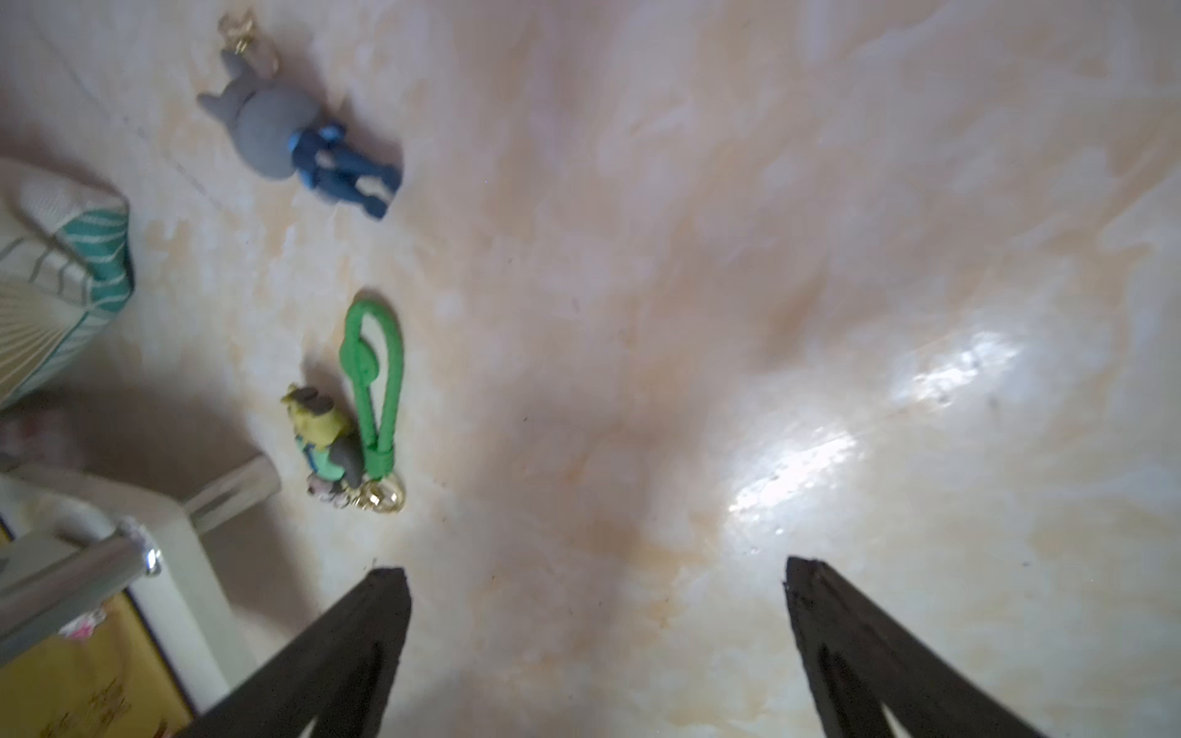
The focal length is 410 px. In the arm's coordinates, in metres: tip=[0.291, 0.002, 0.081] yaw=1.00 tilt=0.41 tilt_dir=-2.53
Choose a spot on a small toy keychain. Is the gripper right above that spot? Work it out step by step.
Small toy keychain: at (350, 459)
Going straight down, the gripper lands at: (667, 446)
Error right in the picture ≈ -0.157 m
Error up in the picture ≈ -0.032 m
Picture right, in the arm's axes = (cos(yaw), sin(yaw)) = (cos(1.00), sin(1.00)) = (0.540, 0.841)
Picture up, in the arm's axes = (-sin(yaw), cos(yaw)) = (-0.841, 0.540)
Move = error right × picture right + error up × picture up = -0.157 × (0.540, 0.841) + (-0.032) × (-0.841, 0.540) = (-0.058, -0.149) m
Target = tip + move = (0.291, 0.002) + (-0.058, -0.149) = (0.233, -0.147) m
Length of the move = √((-0.058)² + (-0.149)²) = 0.160 m
Lined up (within 0.02 m)? 0.160 ≥ 0.02, so no
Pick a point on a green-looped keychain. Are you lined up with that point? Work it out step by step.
Green-looped keychain: at (358, 357)
Going straight down, the gripper lands at: (667, 446)
Error right in the picture ≈ -0.151 m
Error up in the picture ≈ 0.017 m
Picture right, in the arm's axes = (cos(yaw), sin(yaw)) = (cos(1.00), sin(1.00)) = (0.540, 0.841)
Picture up, in the arm's axes = (-sin(yaw), cos(yaw)) = (-0.841, 0.540)
Move = error right × picture right + error up × picture up = -0.151 × (0.540, 0.841) + 0.017 × (-0.841, 0.540) = (-0.096, -0.118) m
Target = tip + move = (0.291, 0.002) + (-0.096, -0.118) = (0.195, -0.116) m
Length of the move = √((-0.096)² + (-0.118)²) = 0.152 m
Lined up (within 0.02 m)? 0.152 ≥ 0.02, so no
